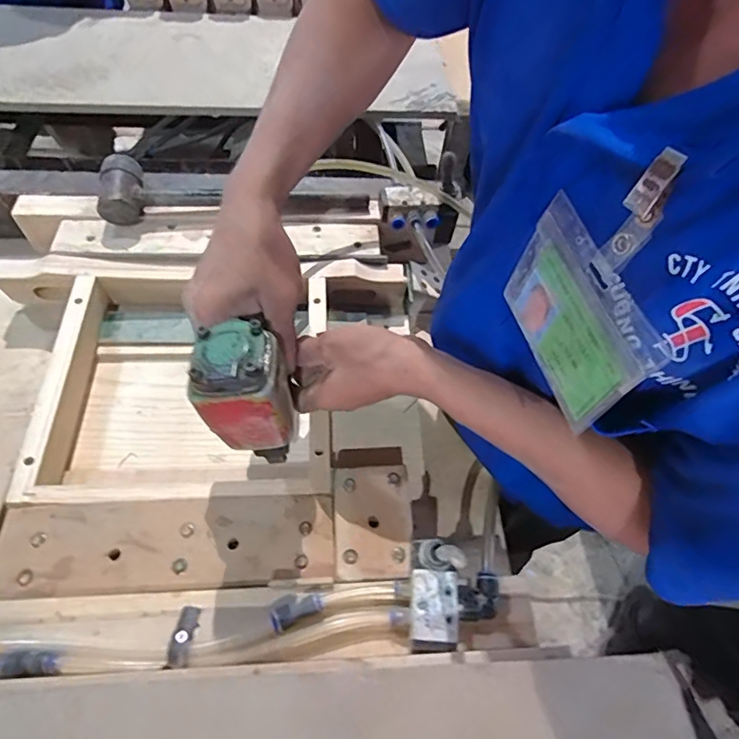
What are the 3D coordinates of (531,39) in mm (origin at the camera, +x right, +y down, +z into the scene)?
(80, -163, 242)

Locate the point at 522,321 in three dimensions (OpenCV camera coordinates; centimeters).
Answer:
(9.2, -2.9, 29.7)

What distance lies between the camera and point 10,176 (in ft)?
2.076

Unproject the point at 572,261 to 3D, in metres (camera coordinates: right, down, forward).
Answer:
(0.099, -0.053, 0.240)

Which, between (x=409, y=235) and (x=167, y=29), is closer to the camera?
(x=409, y=235)

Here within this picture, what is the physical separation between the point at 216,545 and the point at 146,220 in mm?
419

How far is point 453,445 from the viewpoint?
57.1 centimetres

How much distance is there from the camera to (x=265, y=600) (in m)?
0.395

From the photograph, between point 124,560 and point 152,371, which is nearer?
point 124,560

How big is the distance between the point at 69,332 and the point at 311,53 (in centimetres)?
38.6

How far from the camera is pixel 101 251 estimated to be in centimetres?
59.6

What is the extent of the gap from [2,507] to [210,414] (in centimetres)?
25.1

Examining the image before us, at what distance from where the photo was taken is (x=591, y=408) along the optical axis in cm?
24.7

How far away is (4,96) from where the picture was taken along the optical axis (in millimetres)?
648

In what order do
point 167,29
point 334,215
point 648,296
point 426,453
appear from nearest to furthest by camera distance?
point 648,296 < point 426,453 < point 334,215 < point 167,29

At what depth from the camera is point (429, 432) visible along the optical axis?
57.7 cm

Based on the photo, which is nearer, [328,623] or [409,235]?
[328,623]

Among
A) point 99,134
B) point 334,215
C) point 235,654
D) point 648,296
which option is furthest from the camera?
point 99,134

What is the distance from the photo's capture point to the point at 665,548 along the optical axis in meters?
0.282

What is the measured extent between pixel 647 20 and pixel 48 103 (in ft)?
2.521

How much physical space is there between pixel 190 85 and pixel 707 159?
0.734 metres

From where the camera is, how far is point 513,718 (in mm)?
299

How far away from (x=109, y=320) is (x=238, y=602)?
385 millimetres
